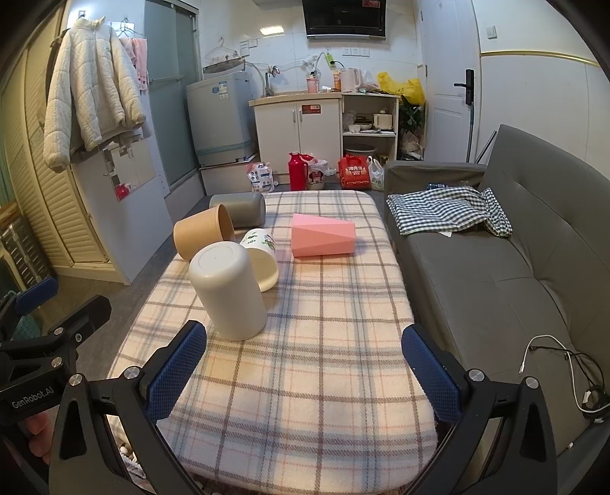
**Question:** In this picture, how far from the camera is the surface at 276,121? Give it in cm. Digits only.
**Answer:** 172.5

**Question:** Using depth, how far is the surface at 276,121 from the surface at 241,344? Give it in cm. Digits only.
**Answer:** 191.5

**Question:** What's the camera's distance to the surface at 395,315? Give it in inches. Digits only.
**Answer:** 10.9

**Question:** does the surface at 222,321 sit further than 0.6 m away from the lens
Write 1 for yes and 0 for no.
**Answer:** 0

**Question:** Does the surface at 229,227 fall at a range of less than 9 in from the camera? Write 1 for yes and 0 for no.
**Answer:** 0

